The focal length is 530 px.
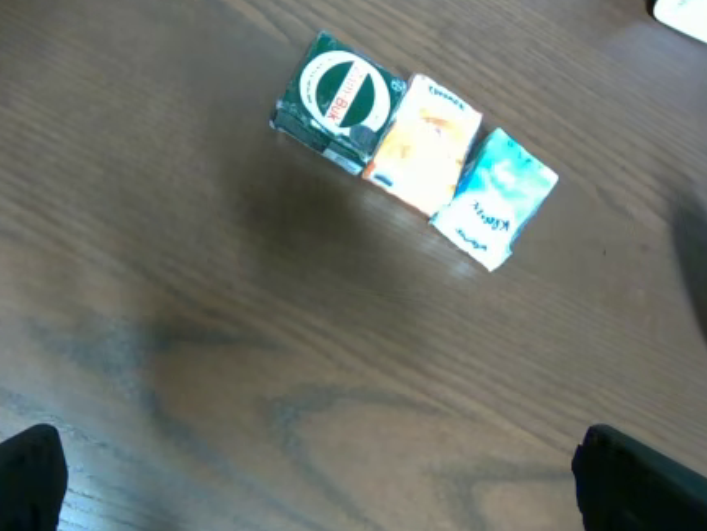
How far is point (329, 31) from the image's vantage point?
0.344 metres

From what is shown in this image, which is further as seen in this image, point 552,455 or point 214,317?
point 552,455

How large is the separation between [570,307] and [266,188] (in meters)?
0.212

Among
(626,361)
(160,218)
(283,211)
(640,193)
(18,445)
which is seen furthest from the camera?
(640,193)

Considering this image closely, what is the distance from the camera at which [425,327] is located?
31.6 centimetres

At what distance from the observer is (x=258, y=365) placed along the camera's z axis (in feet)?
0.904

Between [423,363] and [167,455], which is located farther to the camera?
[423,363]

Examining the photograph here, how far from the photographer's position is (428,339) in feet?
1.032

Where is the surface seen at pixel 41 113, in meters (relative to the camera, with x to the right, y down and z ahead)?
(-0.164, -0.080, 0.266)

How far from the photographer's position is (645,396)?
36.0cm

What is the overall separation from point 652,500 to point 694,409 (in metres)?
0.357

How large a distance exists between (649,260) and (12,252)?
403 millimetres

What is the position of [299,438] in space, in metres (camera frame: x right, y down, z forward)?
(-0.028, 0.090, 0.274)

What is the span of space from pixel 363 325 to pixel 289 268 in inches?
2.08

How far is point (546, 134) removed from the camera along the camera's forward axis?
0.388 metres

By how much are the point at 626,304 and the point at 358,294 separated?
0.643 ft

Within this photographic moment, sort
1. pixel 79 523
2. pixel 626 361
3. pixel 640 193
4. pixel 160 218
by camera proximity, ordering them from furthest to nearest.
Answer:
pixel 640 193
pixel 626 361
pixel 160 218
pixel 79 523

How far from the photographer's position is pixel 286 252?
296mm

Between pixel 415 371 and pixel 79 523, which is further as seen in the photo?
pixel 415 371

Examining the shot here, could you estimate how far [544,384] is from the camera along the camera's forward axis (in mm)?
335

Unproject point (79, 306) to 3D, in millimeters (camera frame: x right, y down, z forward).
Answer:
(-135, 20, 251)

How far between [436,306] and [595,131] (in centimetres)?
19.8

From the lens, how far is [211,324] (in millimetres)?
271
